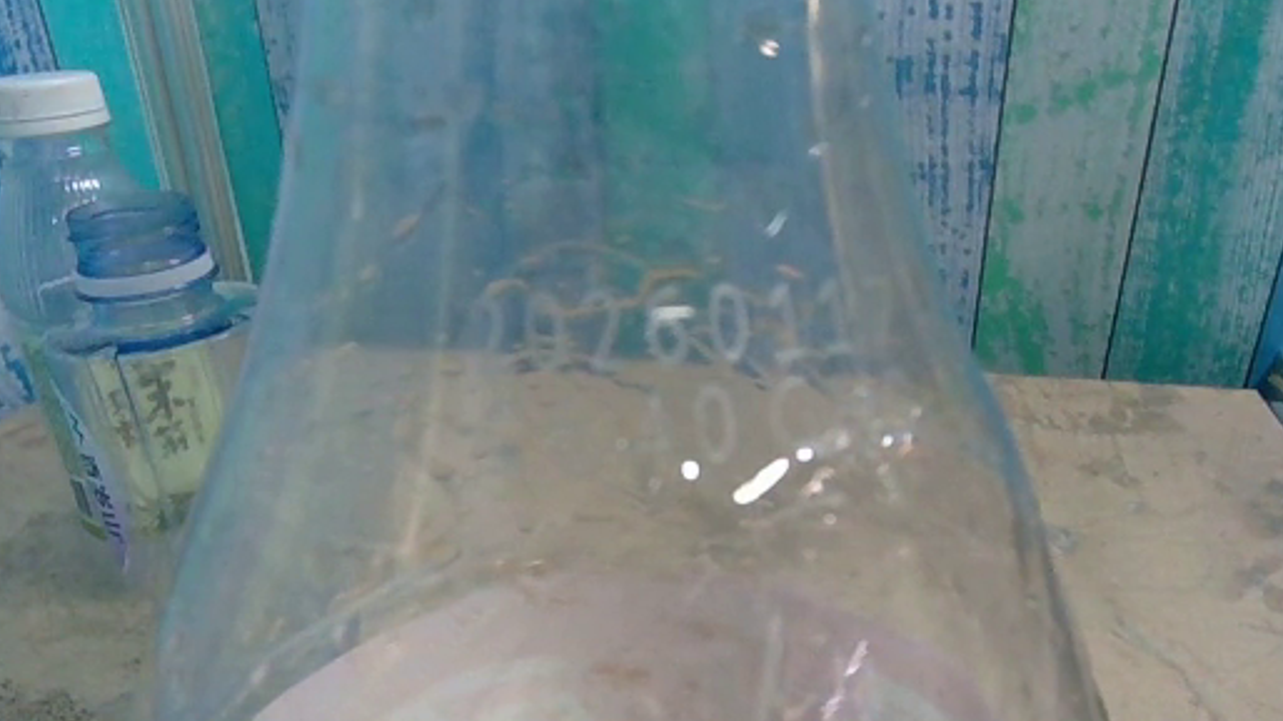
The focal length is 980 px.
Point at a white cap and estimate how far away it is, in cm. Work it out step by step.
Position in the image: (31, 103)
Opposite edges: (38, 72), (44, 134)
Size in pixels = √((44 - 38)² + (134 - 72)²) = 62 px
True size ≈ 2.0 cm
Distance = focal length · true size / size in pixels = 980 · 2.0 / 62 = 31.6 cm
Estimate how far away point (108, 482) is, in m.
0.238
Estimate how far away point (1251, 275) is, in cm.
56.7
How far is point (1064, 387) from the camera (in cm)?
55.2
